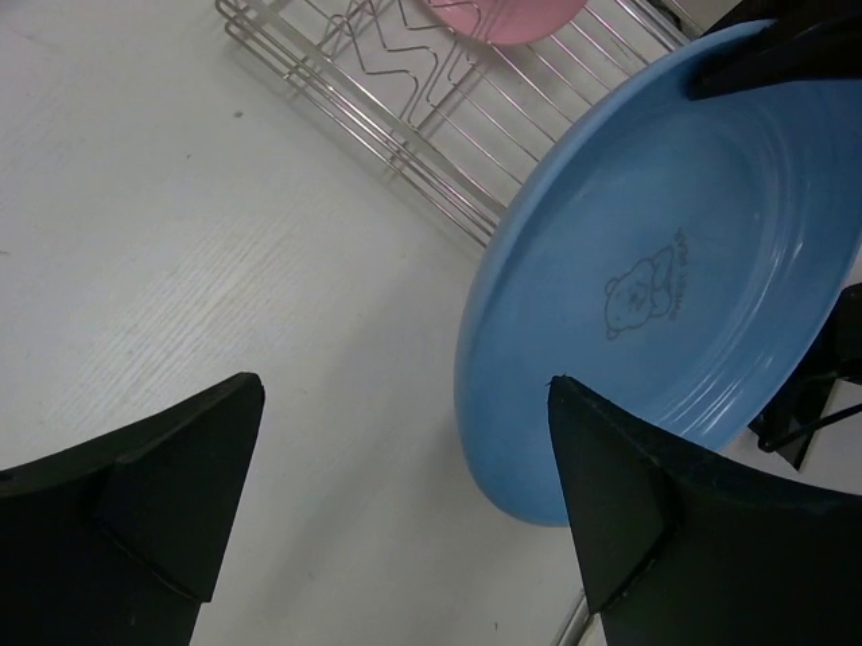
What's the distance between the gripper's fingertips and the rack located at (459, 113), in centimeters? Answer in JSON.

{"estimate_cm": 41}

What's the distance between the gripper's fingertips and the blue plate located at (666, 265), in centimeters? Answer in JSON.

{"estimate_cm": 12}

